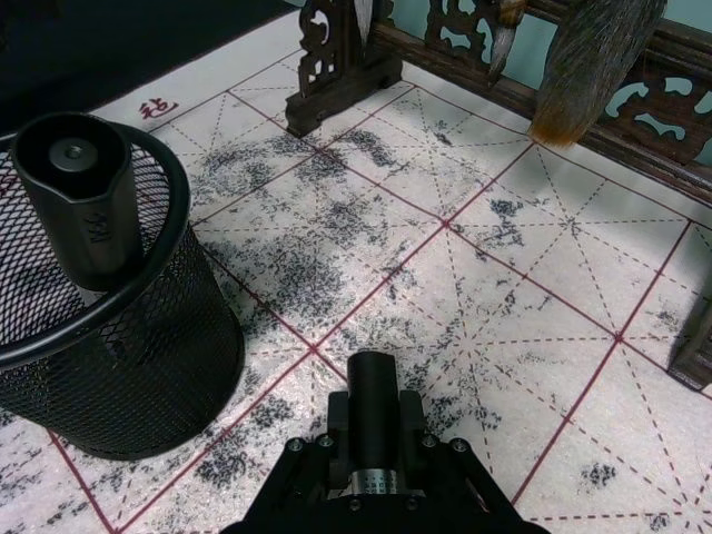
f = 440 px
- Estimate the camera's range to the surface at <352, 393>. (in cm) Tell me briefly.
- The estimated depth of the surface at <352, 393> from the camera is 15.4 cm.
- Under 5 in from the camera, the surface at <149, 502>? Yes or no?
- no
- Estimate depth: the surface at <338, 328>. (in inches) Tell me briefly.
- Relative to the camera, the surface at <338, 328> sits at a depth of 8.0 in.
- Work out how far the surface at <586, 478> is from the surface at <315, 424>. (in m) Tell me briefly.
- The surface at <586, 478> and the surface at <315, 424> sit about 0.107 m from each other.
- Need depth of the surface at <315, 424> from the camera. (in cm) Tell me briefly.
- The distance between the lens and the surface at <315, 424> is 17.9 cm.
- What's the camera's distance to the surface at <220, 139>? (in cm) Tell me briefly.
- The z-distance from the camera to the surface at <220, 139> is 28.6 cm.
